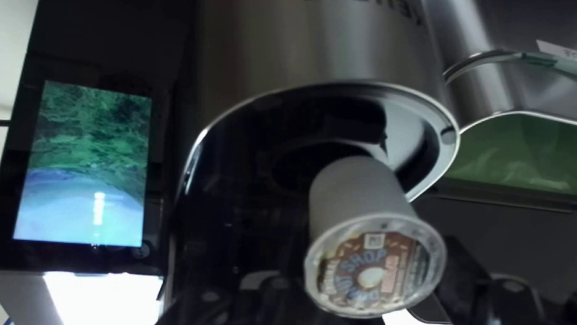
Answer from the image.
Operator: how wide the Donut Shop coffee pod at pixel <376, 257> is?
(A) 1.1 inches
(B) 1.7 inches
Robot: (B)
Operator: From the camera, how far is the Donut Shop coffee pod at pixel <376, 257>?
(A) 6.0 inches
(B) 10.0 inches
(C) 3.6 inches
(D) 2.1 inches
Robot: (A)
